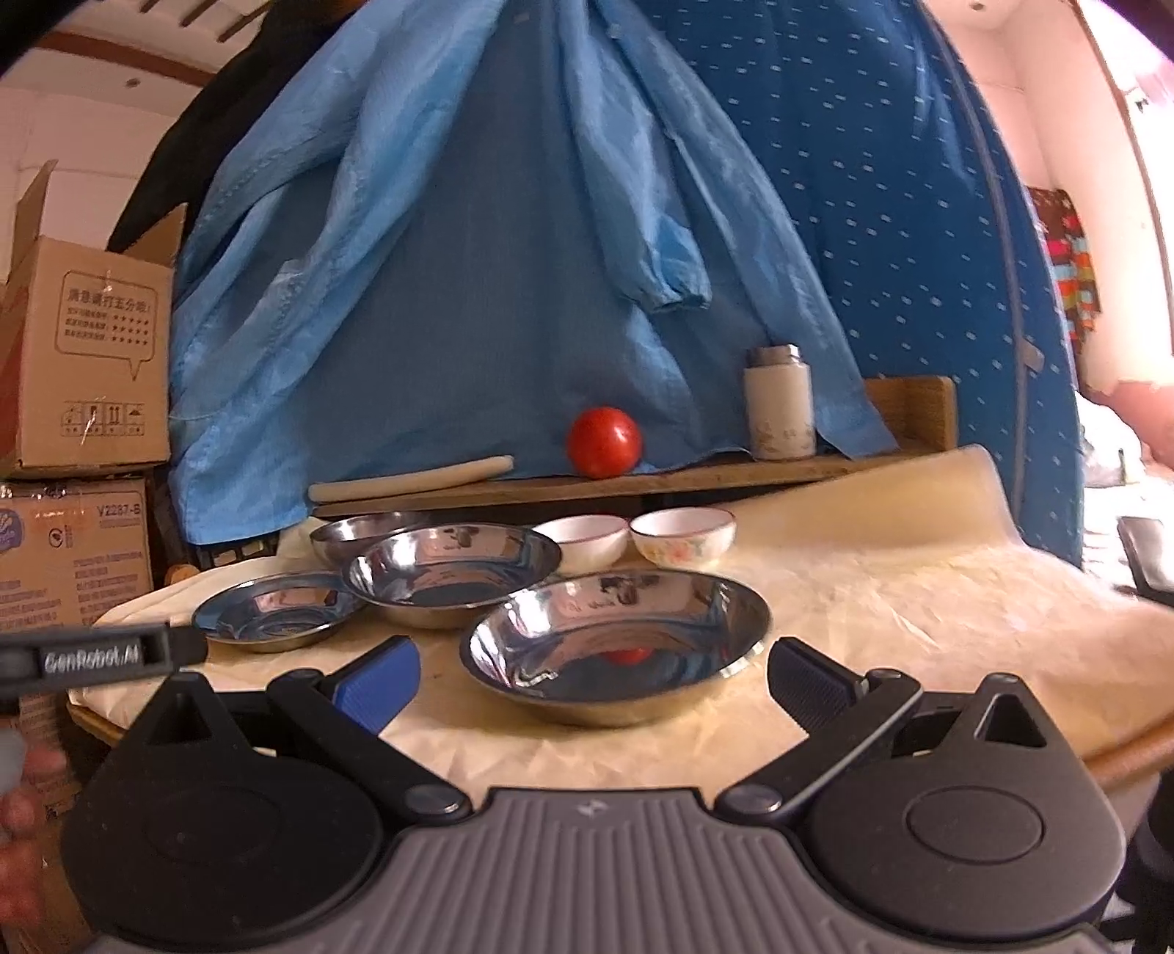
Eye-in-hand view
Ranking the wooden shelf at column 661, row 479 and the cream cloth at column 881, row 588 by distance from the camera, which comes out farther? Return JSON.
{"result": "wooden shelf"}
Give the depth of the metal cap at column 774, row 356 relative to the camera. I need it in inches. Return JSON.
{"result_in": 18.9}
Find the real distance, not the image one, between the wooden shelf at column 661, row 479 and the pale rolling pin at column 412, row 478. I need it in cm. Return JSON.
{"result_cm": 26.1}
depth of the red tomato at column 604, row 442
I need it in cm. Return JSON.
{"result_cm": 49.5}
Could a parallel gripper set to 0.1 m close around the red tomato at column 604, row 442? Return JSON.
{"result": true}
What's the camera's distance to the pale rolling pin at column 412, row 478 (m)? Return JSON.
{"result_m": 0.552}
